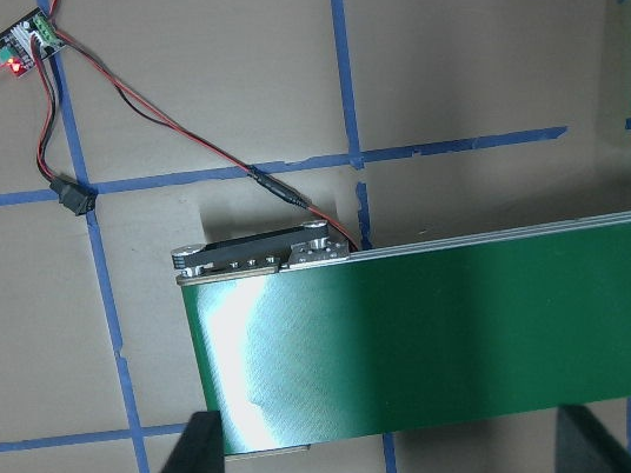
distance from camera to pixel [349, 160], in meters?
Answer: 0.476 meters
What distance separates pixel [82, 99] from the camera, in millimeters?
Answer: 472 millimeters
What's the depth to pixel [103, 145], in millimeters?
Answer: 480 millimeters
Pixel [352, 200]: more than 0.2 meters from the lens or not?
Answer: yes
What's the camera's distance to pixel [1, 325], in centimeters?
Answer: 52.0 centimeters
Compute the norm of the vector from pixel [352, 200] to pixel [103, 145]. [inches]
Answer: 8.7 inches
